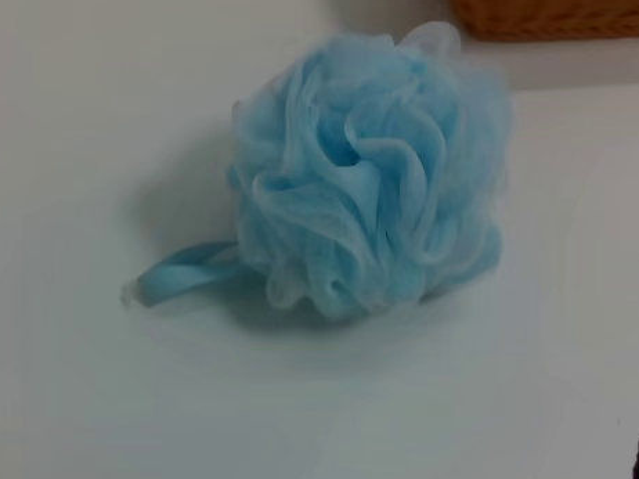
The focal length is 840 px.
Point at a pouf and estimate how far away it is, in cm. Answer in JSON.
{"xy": [368, 175], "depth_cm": 35.3}
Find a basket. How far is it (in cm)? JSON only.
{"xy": [569, 4], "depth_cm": 49.7}
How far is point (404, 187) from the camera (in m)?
0.35
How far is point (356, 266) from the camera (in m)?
0.36
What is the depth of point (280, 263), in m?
0.38
